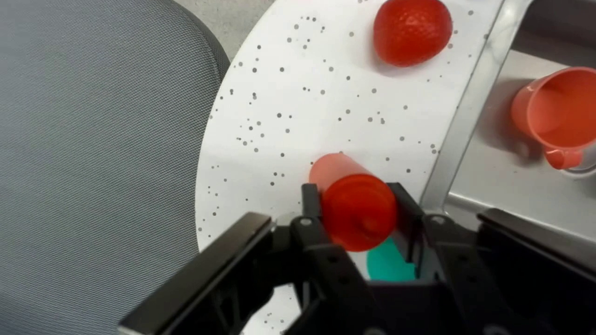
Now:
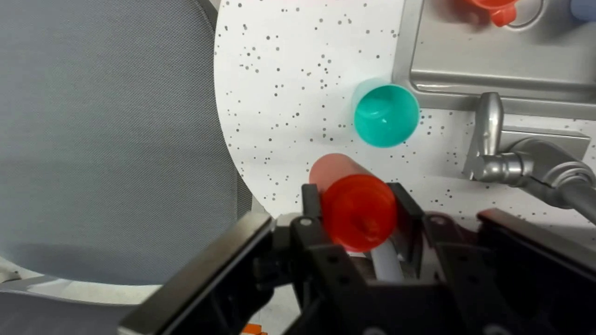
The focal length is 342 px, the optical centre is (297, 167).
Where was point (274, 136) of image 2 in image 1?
hidden
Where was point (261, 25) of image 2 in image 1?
[274, 99]
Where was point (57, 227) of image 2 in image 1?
out of view
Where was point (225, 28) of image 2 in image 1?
[230, 91]
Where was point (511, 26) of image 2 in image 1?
[568, 170]
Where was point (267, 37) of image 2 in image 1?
[278, 114]
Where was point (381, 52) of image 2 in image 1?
[413, 166]
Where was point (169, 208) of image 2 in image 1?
[111, 274]
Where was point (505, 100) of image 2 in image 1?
hidden
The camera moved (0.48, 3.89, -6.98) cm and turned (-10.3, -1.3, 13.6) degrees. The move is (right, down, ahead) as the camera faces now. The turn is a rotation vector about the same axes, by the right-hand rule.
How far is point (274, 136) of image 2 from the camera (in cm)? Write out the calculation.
Same point in image 1: hidden, so can't triangulate
Depth: about 33.7 cm
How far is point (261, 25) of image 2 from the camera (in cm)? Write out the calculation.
Same point in image 1: (274, 99)
Lens distortion: small
With the camera's turn undone = (274, 99) rotated by (10.3, 1.3, -13.6) degrees = (257, 40)
Shift in y = 40 - 25 = 15 px
Pixels from centre = 40 - 167 = -127 px
Depth = (focal length * move down - pixels from centre * move ahead) / shift = (342 * 3.89 - (-127) * (-6.98)) / 15 = (1330.38 - 886.46) / 15 = 443.92 / 15 = 29.6 cm
